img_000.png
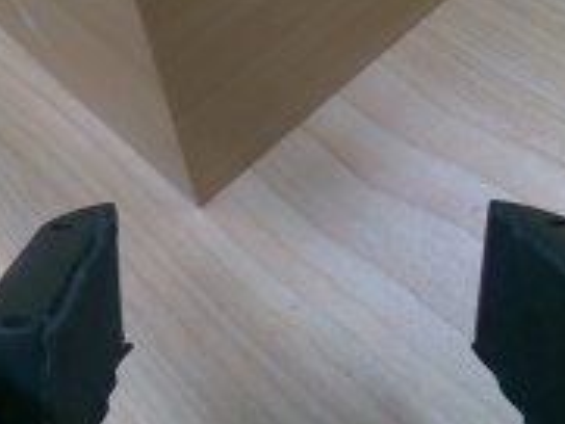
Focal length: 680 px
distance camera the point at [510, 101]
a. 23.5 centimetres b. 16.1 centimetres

b

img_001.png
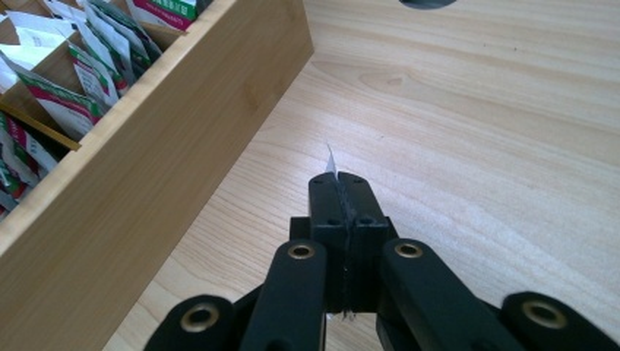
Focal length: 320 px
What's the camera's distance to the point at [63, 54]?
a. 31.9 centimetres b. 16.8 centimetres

b

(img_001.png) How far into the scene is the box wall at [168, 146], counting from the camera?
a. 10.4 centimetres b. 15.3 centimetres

b

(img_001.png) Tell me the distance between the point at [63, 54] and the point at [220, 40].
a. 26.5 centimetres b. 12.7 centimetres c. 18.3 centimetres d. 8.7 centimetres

d

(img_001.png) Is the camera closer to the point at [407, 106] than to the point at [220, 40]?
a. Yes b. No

b

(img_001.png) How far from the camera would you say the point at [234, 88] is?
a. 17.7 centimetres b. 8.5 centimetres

a

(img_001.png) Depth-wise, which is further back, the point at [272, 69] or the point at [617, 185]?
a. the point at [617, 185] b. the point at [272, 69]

b

